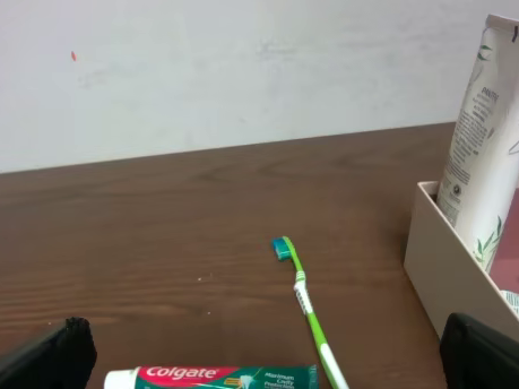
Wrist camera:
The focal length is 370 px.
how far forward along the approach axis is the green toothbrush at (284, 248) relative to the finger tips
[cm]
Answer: I'd say 24.6 centimetres.
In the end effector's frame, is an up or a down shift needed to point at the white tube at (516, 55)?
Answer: The gripper should go up.
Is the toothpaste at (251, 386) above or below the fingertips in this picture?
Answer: The toothpaste at (251, 386) appears below the fingertips in the picture.
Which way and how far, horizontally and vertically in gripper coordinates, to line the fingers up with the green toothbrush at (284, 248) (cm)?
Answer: Go 2.6 centimetres right and 13.3 centimetres down.
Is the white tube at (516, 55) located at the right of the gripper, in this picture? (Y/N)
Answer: Y
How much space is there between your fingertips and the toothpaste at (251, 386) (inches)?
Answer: 6.7 inches from the fingertips.
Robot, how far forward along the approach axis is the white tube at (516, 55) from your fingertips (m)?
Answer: Looks like 0.154 metres.
